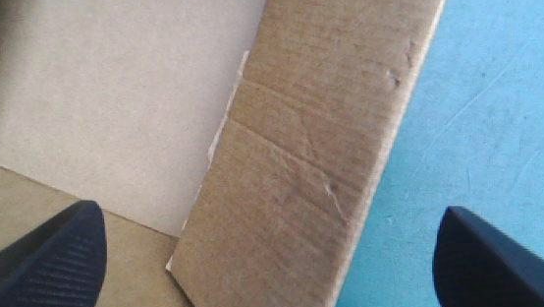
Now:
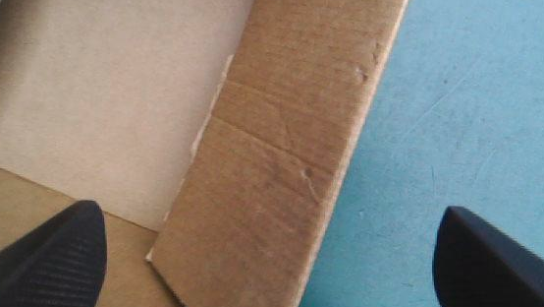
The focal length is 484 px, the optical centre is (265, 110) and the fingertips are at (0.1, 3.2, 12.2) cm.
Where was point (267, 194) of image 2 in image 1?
[289, 208]
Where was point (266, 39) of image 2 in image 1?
[284, 34]
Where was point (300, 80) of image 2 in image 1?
[323, 82]
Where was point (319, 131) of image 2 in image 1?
[345, 142]
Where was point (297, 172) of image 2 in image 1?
[320, 187]
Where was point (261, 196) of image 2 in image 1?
[283, 210]
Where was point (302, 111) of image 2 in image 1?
[326, 118]
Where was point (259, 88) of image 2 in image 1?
[278, 89]
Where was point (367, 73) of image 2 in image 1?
[400, 77]
